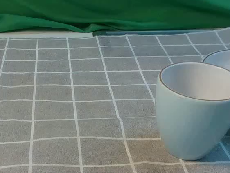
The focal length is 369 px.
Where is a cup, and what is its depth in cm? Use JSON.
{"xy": [196, 111], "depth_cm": 30.9}
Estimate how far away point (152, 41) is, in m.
0.591
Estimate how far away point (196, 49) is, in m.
0.563
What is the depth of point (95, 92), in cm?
46.4
